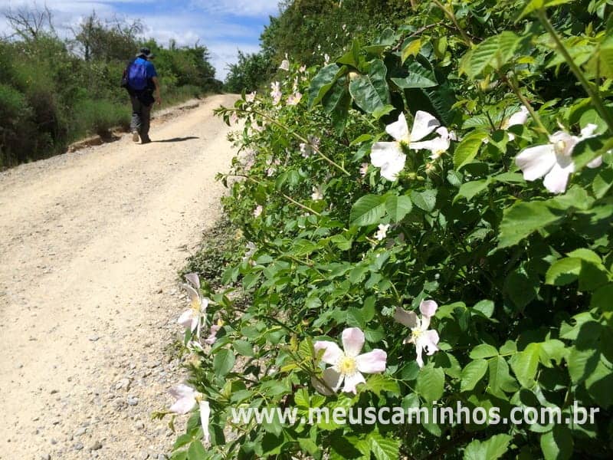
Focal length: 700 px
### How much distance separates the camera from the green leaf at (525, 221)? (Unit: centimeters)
41.0 centimeters.

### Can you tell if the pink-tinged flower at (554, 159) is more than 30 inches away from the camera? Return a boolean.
False

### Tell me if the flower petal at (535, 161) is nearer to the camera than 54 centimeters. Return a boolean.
True

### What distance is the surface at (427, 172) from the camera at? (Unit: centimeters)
46.7 centimeters.

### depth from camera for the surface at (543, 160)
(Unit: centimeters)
42.3 centimeters.

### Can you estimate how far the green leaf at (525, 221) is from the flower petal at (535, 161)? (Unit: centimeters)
4.1 centimeters.

